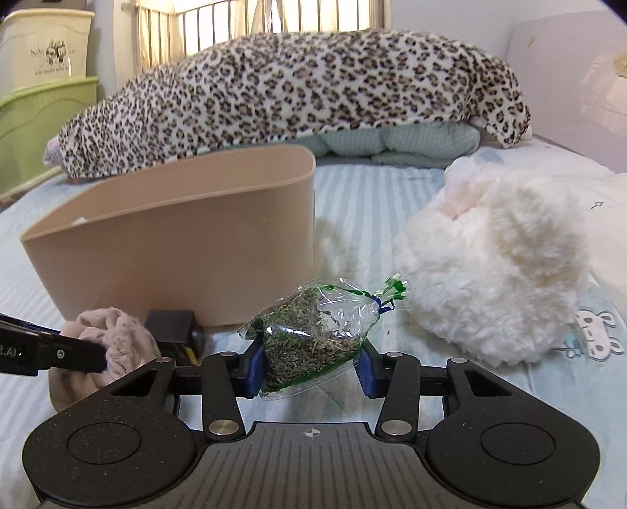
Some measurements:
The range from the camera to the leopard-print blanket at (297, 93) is 0.55 m.
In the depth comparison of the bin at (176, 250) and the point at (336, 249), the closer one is the bin at (176, 250).
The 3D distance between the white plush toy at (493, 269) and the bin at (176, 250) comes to 0.21 m.
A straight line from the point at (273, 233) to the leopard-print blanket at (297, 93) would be 0.52 m long.
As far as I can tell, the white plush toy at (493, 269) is 0.17 m from the camera.
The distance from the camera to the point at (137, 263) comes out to 0.19 m.
